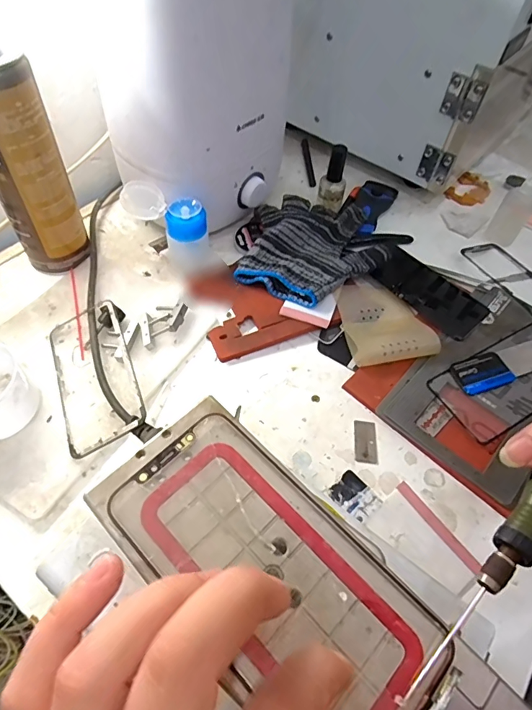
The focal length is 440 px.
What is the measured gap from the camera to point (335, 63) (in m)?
0.54

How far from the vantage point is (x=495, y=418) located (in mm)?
390

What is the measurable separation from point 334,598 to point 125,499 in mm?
95

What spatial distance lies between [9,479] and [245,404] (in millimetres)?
193

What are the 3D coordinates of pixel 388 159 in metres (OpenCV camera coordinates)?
(0.157, -0.251, 0.567)

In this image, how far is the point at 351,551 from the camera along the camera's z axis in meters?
0.19

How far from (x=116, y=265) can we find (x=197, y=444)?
1.082 feet

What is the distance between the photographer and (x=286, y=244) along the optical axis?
473 millimetres

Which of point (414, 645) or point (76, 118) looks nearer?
point (414, 645)

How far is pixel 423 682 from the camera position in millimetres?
160

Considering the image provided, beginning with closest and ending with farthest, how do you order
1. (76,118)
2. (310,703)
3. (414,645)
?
(310,703), (414,645), (76,118)

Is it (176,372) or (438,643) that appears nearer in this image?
(438,643)

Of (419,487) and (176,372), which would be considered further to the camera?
(176,372)

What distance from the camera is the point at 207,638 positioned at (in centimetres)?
11.6

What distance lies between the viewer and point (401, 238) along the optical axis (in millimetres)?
519

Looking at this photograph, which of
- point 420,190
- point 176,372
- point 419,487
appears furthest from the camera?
point 420,190

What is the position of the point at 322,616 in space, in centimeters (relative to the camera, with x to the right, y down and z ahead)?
(2.2, 10.2, 17.2)

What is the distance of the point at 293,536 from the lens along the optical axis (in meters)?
0.19

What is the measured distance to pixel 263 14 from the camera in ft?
1.26

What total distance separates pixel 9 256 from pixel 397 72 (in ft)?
1.56

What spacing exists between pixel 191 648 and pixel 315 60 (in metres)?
0.62

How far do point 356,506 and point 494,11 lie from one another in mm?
458

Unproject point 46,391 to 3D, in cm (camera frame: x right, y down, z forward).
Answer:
(-18.9, 3.1, 38.0)
